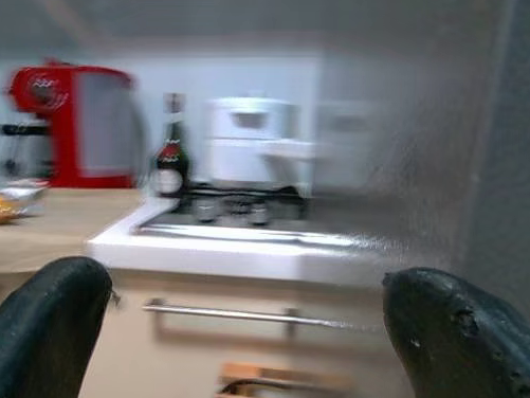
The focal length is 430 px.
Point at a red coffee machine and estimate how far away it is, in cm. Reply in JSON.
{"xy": [83, 105], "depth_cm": 87.1}
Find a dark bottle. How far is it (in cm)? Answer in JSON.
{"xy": [169, 175], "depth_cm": 97.3}
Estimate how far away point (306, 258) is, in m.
0.469
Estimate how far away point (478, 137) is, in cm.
11.6
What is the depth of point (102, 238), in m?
0.567
